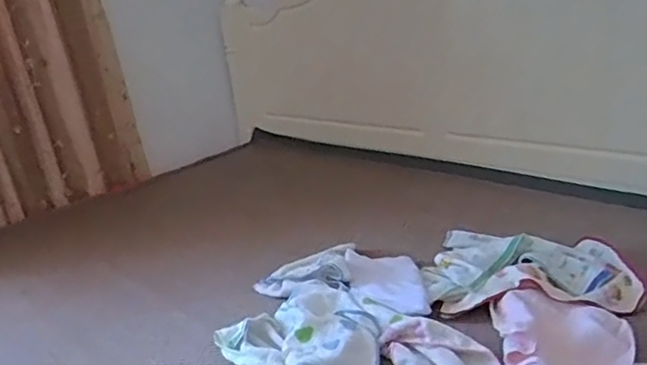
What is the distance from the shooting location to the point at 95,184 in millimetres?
2036

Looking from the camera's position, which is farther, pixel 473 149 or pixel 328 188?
pixel 328 188

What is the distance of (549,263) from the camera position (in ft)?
3.873

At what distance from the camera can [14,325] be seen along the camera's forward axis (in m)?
1.199

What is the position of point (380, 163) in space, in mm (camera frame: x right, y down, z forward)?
(188, -64, 1967)

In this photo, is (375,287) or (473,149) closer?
(375,287)

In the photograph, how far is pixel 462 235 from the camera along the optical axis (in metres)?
1.322

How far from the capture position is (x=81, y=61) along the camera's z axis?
194.7cm

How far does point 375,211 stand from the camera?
1887 millimetres

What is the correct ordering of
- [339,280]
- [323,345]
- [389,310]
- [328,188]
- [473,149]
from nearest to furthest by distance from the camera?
1. [323,345]
2. [389,310]
3. [339,280]
4. [473,149]
5. [328,188]

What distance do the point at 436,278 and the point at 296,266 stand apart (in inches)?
11.48

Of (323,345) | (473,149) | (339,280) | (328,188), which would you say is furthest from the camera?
(328,188)

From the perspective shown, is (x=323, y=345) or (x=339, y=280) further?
(x=339, y=280)

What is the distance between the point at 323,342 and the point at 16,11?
1482mm

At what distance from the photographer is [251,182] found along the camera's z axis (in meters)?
2.056

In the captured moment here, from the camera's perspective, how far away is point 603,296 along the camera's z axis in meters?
1.084

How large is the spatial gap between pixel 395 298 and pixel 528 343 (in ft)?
0.863

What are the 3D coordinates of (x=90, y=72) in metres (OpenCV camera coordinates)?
(-0.814, -0.384, 1.976)

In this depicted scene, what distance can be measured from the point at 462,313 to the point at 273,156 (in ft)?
3.839

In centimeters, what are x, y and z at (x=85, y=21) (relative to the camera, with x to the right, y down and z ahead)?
(-80.5, -54.2, 190.6)

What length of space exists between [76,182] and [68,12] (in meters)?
0.576

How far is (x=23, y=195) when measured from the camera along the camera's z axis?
1.855 meters

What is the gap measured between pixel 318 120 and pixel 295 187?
1.022 feet
